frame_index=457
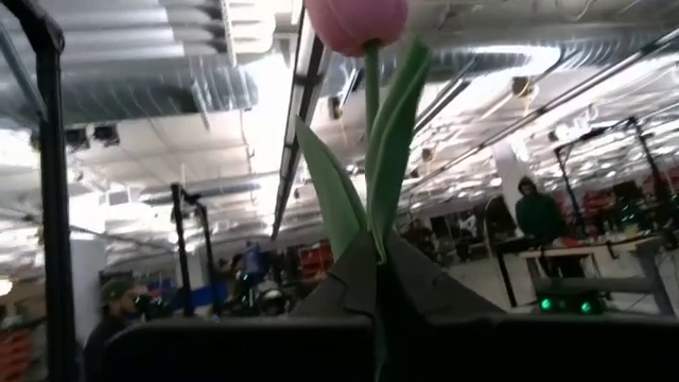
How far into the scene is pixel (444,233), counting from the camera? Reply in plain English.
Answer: Roughly 557 centimeters from the viewpoint.
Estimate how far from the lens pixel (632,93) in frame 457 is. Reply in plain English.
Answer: It's about 440 centimeters away.
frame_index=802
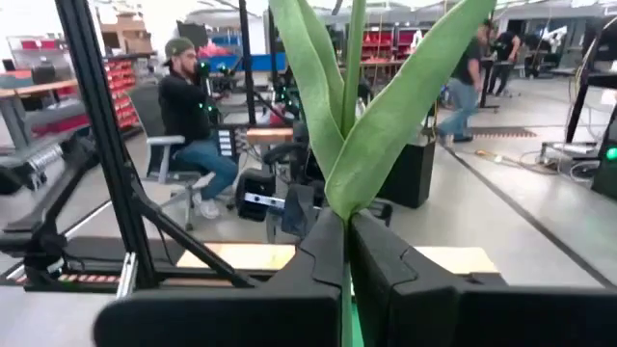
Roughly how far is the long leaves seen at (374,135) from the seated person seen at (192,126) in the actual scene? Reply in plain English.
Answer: Looks like 247 centimeters.
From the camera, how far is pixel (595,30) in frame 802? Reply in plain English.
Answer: It's 297 centimeters away.
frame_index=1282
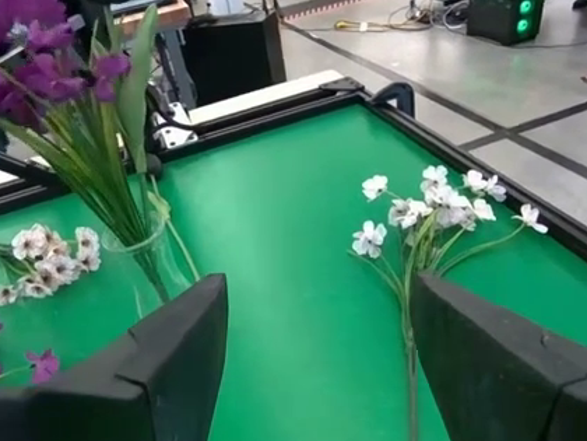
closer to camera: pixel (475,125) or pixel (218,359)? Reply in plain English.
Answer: It looks like pixel (218,359) is nearer.
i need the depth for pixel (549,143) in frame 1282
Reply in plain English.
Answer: Approximately 215 centimeters.
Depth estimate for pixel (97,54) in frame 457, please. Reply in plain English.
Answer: Looks like 222 centimeters.
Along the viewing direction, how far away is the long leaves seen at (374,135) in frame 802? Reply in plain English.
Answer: Its depth is about 10 centimeters.
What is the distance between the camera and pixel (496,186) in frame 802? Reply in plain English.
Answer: The depth is 304 centimeters.
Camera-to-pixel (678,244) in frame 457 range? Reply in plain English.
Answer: It's about 270 centimeters away.
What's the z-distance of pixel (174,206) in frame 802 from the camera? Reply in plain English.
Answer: 287 centimeters, roughly.
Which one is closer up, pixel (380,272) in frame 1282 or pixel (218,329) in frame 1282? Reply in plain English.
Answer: Pixel (218,329) in frame 1282 sits closer.
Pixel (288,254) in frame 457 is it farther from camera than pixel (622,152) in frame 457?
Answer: Yes
